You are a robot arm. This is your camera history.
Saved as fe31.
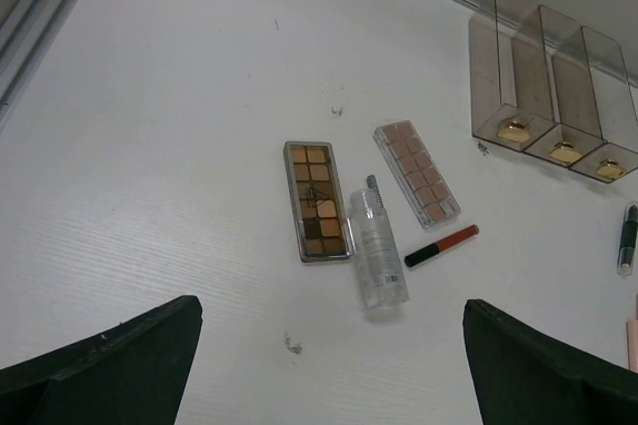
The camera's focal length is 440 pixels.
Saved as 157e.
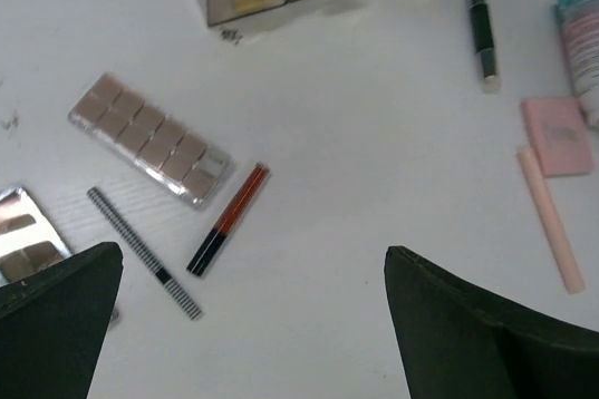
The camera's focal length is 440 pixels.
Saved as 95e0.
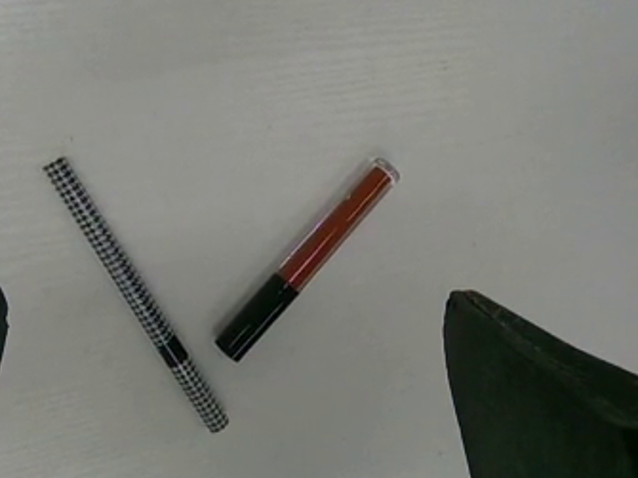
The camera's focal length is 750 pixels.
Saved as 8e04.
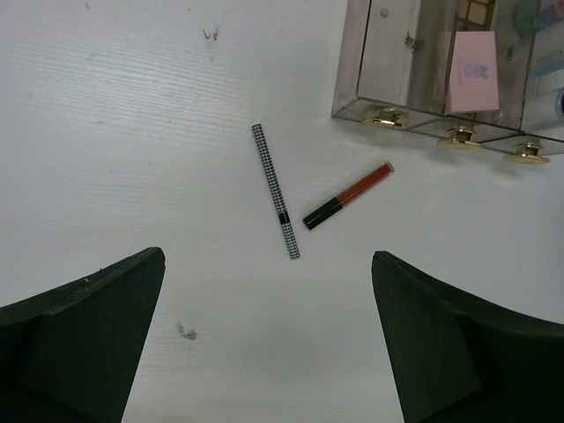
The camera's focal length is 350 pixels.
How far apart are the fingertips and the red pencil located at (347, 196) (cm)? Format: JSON {"estimate_cm": 19.5}
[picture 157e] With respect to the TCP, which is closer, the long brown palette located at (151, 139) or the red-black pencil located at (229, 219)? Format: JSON {"estimate": "red-black pencil"}
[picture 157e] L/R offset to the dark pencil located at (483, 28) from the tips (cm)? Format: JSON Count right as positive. {"right_cm": 20.8}
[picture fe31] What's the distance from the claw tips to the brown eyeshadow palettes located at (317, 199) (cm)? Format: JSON {"estimate_cm": 30.0}
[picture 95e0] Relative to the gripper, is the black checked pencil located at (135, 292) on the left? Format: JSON {"estimate": true}
